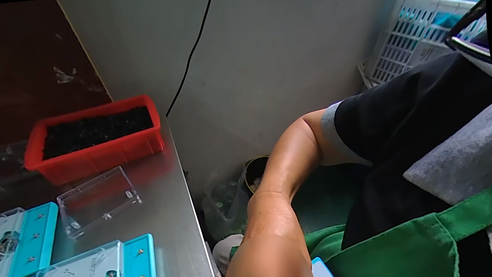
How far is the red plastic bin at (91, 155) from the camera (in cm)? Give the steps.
Endpoints: (23, 159), (160, 125)
True size ~ 26.7 cm
Size in the image = sqrt((160 - 23)**2 + (159 - 125)**2) = 141 px
Focal length ~ 210 px
Depth = focal length * true size / size in the image = 210 * 26.7 / 141 = 39.8 cm
